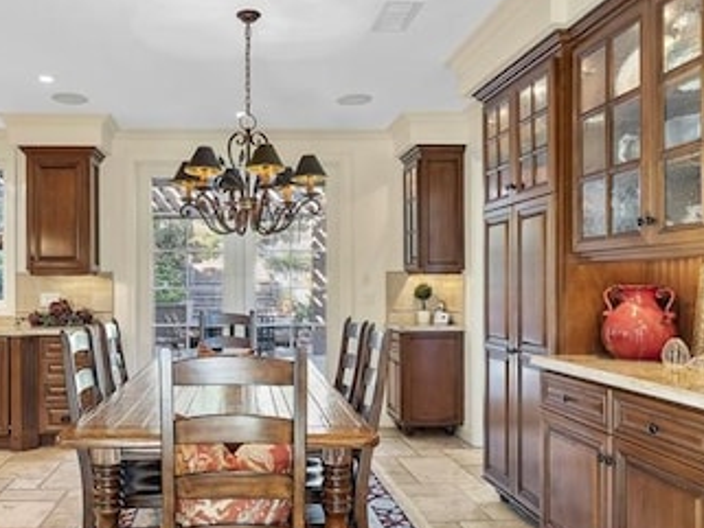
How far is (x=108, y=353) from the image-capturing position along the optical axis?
3010mm

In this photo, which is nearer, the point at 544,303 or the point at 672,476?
the point at 672,476

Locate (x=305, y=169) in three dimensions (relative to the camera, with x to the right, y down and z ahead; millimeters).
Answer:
(-294, -539, 3637)

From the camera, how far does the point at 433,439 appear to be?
5.48 m

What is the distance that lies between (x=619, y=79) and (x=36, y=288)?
4.92 m

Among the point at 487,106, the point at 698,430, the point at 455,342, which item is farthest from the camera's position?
the point at 455,342

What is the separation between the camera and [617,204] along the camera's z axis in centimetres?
299

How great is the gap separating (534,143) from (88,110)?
11.9 feet

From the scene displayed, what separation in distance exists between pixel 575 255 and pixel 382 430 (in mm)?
3018

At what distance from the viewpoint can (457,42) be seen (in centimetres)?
410

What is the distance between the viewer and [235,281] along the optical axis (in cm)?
597

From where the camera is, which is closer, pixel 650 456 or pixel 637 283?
pixel 650 456

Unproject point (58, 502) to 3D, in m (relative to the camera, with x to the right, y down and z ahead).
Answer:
(-1.81, 1.47, 3.53)

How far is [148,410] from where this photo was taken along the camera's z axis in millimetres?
2248

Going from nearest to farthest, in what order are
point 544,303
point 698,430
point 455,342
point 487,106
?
1. point 698,430
2. point 544,303
3. point 487,106
4. point 455,342

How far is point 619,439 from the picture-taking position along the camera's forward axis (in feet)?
8.43

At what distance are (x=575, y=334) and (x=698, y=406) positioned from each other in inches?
45.3

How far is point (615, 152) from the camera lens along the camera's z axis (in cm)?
301

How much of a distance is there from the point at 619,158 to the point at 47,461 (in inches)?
167

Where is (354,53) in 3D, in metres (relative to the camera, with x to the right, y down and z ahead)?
(-0.02, -1.35, 4.15)

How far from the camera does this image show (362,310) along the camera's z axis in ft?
20.0

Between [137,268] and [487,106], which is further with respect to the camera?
[137,268]

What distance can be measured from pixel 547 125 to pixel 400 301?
9.59 ft
